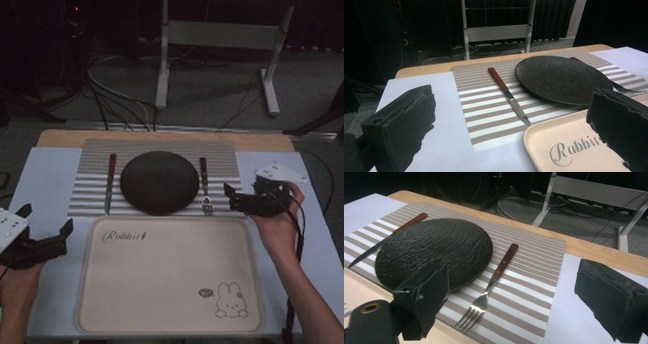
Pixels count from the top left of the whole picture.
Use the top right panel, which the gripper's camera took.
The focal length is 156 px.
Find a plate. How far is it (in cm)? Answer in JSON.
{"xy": [559, 77], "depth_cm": 36.9}
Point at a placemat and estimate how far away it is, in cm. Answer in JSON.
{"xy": [487, 110], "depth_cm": 28.1}
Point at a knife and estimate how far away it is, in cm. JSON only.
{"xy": [509, 94], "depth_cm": 31.4}
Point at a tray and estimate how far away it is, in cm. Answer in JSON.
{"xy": [544, 142], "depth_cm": 22.5}
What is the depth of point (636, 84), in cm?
36.8
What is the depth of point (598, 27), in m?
1.366
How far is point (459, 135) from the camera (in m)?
0.235
